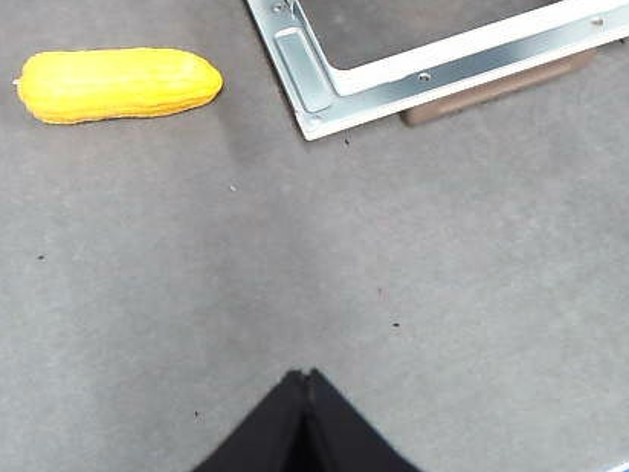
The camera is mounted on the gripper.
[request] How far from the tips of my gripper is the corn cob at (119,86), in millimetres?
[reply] The corn cob at (119,86) is located 388 mm from the end effector's fingertips.
